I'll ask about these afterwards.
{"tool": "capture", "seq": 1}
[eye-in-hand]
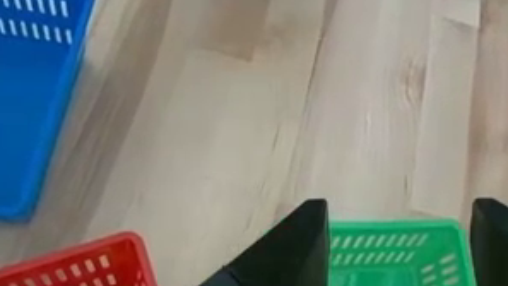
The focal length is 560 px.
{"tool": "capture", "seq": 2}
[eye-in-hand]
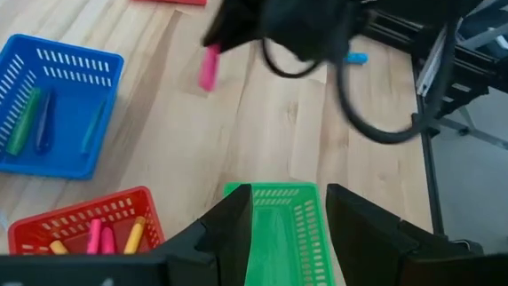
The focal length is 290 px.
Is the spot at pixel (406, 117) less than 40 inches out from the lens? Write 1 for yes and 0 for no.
1

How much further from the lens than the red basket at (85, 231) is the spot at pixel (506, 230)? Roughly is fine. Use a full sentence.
With the red basket at (85, 231) set to zero depth, the spot at pixel (506, 230) sits at 52 inches.

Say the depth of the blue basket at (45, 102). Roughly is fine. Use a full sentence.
The distance between the lens and the blue basket at (45, 102) is 14 inches.

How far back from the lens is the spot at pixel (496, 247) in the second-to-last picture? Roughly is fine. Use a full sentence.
The picture puts the spot at pixel (496, 247) in the second-to-last picture at a depth of 3 inches.

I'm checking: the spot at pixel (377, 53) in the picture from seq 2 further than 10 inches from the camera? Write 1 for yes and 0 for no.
1

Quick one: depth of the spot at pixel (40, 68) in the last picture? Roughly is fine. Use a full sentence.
Looking through the camera, the spot at pixel (40, 68) in the last picture is about 14 inches away.

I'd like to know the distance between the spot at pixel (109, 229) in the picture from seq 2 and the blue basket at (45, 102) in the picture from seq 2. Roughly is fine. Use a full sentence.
Measured in 3D, the distance from the spot at pixel (109, 229) in the picture from seq 2 to the blue basket at (45, 102) in the picture from seq 2 is 7 inches.

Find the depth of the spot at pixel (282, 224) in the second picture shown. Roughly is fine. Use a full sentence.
The z-distance from the camera to the spot at pixel (282, 224) in the second picture shown is 14 inches.

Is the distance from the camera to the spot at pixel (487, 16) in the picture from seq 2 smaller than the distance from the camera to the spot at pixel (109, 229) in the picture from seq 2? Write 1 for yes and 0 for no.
0

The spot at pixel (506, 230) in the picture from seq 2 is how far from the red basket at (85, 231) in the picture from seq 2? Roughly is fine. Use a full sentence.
The 3D distance between the red basket at (85, 231) in the picture from seq 2 and the spot at pixel (506, 230) in the picture from seq 2 comes to 86 inches.

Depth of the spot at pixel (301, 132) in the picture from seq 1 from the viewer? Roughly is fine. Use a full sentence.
Measured from the camera, the spot at pixel (301, 132) in the picture from seq 1 is 16 inches away.

